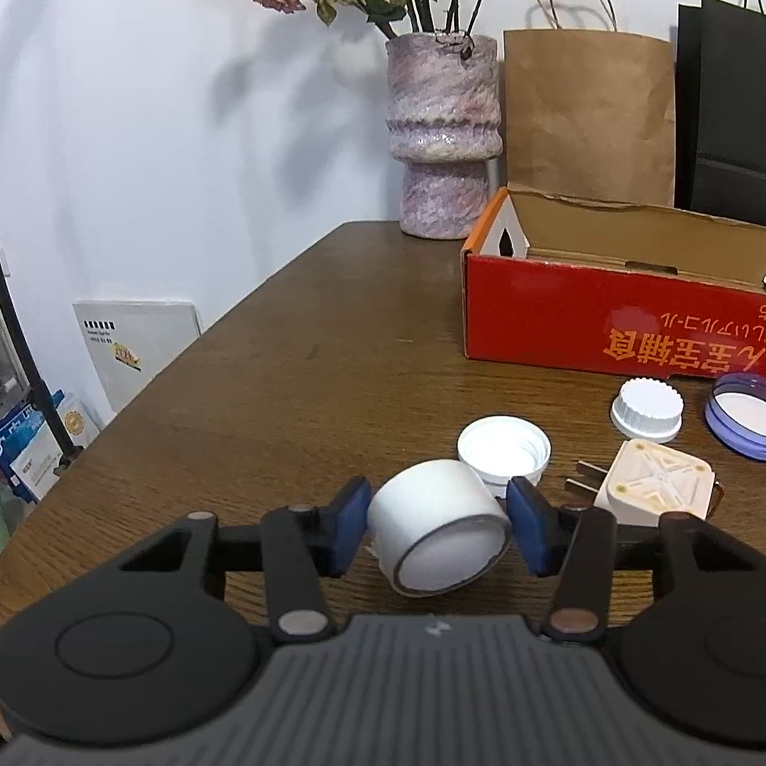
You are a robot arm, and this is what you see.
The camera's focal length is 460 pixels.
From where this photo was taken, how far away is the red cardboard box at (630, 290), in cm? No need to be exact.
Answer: About 24 cm.
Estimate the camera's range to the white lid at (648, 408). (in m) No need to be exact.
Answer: About 0.22 m.
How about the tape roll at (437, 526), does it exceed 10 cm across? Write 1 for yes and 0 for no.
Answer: 0
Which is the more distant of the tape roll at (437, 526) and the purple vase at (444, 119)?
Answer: The purple vase.
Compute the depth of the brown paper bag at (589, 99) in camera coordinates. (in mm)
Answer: About 441 mm.
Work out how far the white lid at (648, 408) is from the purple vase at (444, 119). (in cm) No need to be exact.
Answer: About 36 cm.
